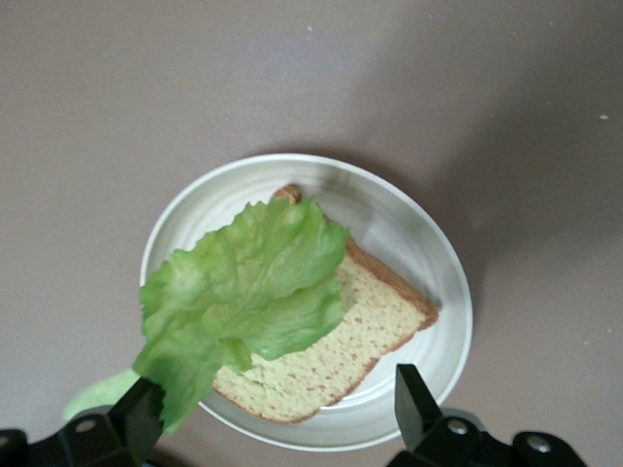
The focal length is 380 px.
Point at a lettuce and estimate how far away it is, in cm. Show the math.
Pixel: (256, 289)
Edge pixels: (133, 366), (348, 231)
Size in the image = √((348 - 133)² + (366 - 231)²) = 254 px
Real size ≈ 9.5 cm
Depth = focal length · real size / size in the image = 380 · 9.5 / 254 = 14.2 cm
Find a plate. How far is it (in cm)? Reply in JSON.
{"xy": [390, 226], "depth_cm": 21.2}
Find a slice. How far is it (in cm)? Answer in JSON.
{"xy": [286, 389], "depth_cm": 24.7}
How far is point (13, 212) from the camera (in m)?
0.270
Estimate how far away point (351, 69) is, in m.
0.198
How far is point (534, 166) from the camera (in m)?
0.197
